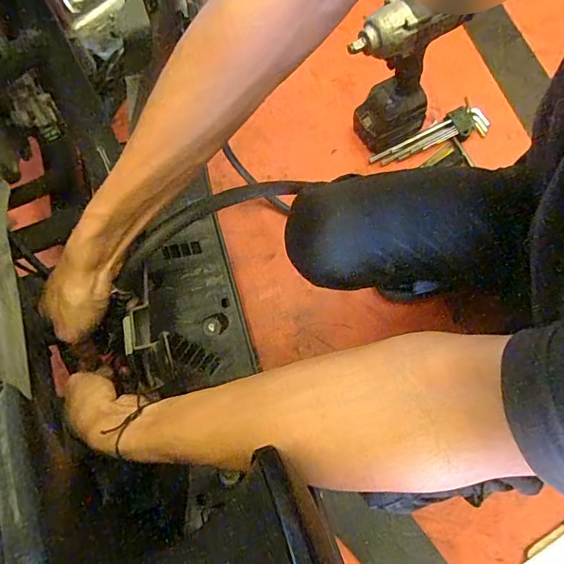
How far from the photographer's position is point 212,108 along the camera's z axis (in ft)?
0.934

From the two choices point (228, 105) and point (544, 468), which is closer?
point (544, 468)

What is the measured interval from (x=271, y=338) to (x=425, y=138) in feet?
1.492

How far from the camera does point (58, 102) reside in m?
0.552

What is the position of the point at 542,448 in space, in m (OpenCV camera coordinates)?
(0.095, 0.061, 0.165)

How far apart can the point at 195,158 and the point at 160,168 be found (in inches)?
0.99

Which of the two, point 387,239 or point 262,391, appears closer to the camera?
point 262,391

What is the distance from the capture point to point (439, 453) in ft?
0.605

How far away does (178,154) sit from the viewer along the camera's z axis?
0.302 m

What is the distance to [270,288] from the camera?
2.461 feet

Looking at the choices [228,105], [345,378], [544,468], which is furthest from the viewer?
[228,105]

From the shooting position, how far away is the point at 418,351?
0.690ft

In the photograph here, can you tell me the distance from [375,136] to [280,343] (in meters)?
0.399

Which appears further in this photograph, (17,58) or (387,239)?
(17,58)

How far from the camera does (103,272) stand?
350mm

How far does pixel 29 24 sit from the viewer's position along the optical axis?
0.479 metres

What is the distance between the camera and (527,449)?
0.168 m

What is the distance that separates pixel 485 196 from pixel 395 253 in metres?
0.092

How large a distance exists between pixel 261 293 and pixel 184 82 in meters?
0.493

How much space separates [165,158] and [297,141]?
567 mm

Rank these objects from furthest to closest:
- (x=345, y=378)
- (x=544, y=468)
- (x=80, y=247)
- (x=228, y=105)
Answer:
(x=80, y=247) → (x=228, y=105) → (x=345, y=378) → (x=544, y=468)

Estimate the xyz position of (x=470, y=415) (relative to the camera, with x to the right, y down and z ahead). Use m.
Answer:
(0.076, 0.054, 0.182)

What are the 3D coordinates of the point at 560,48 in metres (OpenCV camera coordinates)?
(0.534, -0.447, 0.862)
